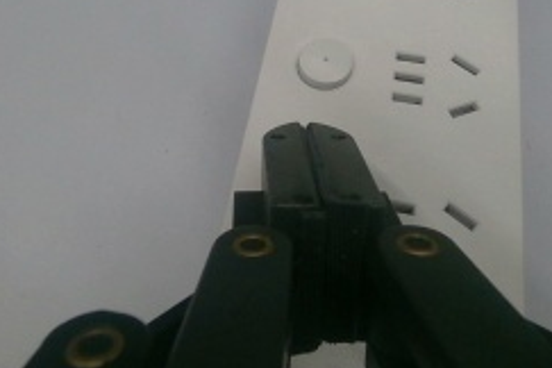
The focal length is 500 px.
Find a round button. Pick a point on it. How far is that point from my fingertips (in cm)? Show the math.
Where the fingertips would meet: pixel (288, 162), depth ≈ 11.2 cm
Round button: pixel (323, 64), depth ≈ 13.0 cm
Forward = object depth − fingertip depth = 13.0 − 11.2 = 1.8 cm
Right of the fingertips ≈ 1.1 cm
Down from the fingertips ≈ -2.5 cm
Total distance = √(forward² + right² + down²) = √(1.8² + 1.1² + (-2.5)²) = 3.3 cm
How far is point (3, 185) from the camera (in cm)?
15.3
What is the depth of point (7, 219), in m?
0.148
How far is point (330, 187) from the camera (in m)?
0.077
